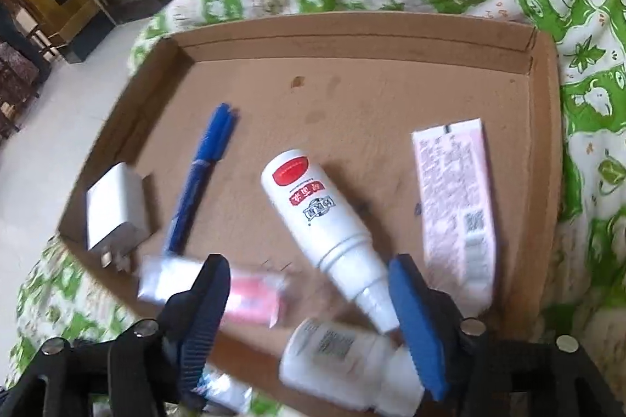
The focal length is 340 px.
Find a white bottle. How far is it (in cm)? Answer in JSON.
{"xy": [327, 221], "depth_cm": 14.8}
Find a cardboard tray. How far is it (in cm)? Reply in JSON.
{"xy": [544, 111], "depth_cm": 13.2}
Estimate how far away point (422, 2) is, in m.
0.175
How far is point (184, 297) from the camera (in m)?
0.084
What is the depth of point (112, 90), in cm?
155.7
